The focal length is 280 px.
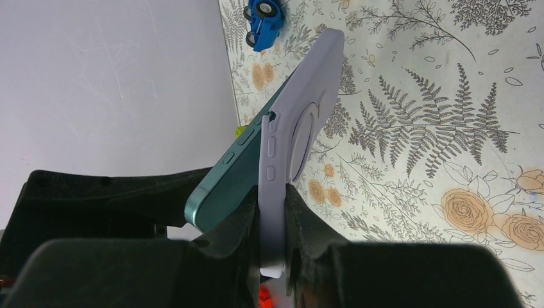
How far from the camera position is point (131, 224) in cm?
19.8

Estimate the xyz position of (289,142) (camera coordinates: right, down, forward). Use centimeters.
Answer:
(0.8, -0.8, 14.0)

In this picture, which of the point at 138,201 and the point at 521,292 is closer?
the point at 138,201

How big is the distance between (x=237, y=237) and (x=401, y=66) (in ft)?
0.746

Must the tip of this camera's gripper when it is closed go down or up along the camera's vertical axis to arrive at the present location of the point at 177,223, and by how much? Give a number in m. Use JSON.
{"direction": "down", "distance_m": 0.031}

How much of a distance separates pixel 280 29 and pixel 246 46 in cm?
12.4

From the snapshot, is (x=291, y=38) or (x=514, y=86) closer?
(x=514, y=86)

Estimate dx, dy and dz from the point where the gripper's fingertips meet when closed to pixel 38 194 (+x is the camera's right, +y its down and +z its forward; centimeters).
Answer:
(-13.7, 0.3, 1.0)

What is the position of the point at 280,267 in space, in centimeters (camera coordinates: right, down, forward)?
(0.3, 4.7, 11.9)

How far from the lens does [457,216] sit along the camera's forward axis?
23.7 centimetres

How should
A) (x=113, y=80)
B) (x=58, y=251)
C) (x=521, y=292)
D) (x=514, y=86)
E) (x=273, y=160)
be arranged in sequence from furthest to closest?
(x=113, y=80)
(x=521, y=292)
(x=514, y=86)
(x=273, y=160)
(x=58, y=251)

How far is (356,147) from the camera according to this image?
322 millimetres

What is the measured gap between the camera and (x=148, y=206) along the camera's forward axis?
0.604ft

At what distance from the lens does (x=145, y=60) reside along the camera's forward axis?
588 millimetres

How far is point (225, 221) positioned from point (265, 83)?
395 mm

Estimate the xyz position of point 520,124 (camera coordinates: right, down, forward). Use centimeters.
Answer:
(16.2, -2.2, 18.1)

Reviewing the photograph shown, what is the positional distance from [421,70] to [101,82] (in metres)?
0.581

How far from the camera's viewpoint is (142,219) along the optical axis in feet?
0.643

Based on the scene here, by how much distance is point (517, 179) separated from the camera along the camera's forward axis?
0.628ft

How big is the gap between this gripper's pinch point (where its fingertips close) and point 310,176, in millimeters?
282

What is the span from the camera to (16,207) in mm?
156

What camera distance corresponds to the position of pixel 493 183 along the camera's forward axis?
0.674ft

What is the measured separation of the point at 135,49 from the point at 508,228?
0.654 meters

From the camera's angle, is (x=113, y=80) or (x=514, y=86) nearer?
(x=514, y=86)

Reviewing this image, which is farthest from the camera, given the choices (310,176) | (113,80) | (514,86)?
(113,80)

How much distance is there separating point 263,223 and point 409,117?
0.195 m

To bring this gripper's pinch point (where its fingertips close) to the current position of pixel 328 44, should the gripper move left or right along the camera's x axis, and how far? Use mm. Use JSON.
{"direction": "right", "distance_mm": 33}
